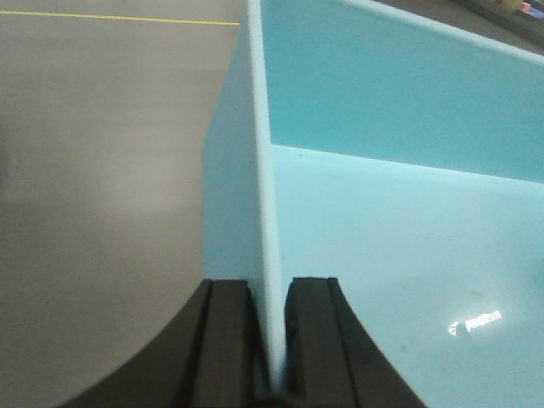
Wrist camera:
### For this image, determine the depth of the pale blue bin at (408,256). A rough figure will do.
24 cm.

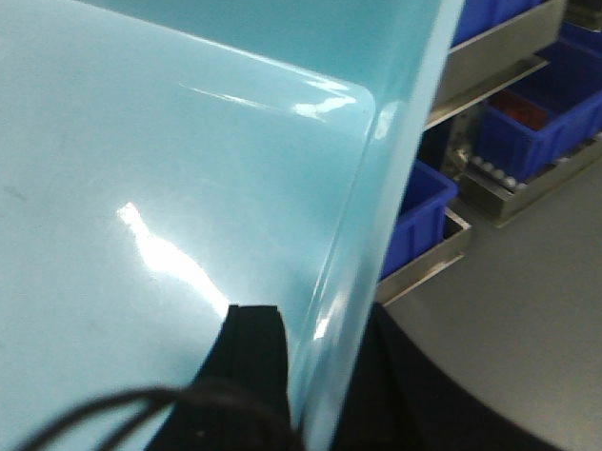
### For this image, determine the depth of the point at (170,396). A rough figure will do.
16 cm.

